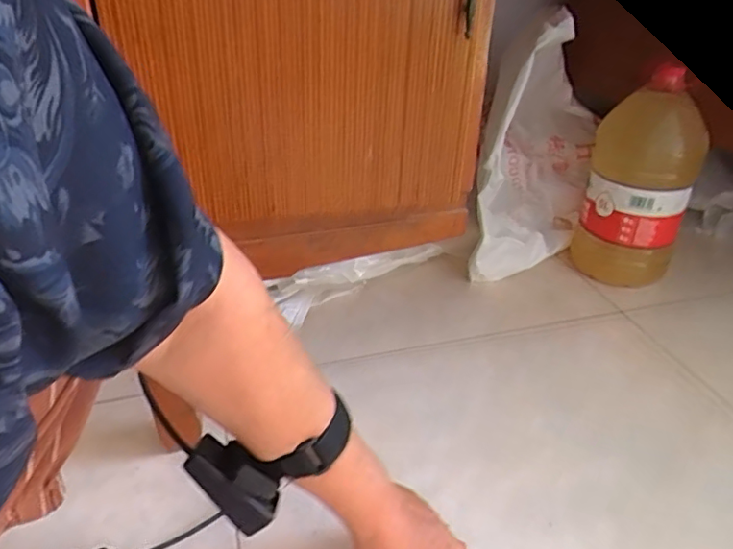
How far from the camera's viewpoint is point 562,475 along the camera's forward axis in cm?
61.9

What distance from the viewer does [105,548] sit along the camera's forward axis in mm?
520

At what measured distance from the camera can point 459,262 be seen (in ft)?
3.21

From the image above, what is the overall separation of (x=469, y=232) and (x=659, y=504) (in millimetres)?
547

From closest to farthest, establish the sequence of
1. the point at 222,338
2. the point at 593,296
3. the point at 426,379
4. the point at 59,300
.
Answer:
the point at 59,300, the point at 222,338, the point at 426,379, the point at 593,296

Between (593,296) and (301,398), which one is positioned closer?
(301,398)

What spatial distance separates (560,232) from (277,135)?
2.317 ft

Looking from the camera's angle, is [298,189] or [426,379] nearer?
[298,189]

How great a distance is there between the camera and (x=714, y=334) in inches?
35.30

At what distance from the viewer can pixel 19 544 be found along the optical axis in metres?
0.52

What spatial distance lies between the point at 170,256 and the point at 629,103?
2.598 ft

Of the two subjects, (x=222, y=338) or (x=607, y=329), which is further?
(x=607, y=329)

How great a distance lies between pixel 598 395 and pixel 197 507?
495 millimetres

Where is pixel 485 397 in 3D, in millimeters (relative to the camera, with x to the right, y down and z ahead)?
(151, 156, 735)

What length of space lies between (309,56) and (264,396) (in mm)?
258

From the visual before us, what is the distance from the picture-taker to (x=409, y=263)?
96.5 cm

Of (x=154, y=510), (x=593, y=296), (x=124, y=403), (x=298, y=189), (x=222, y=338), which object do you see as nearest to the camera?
(x=222, y=338)

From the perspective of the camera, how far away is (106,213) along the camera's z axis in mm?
217

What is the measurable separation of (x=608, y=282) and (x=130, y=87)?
0.91 m

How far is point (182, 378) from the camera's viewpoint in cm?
33.2

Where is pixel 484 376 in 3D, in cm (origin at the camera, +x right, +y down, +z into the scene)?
(15.8, 13.6, 77.4)

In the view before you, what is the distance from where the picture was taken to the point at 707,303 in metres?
0.97

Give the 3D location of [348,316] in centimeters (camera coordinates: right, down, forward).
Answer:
(-2.7, 6.2, 85.6)
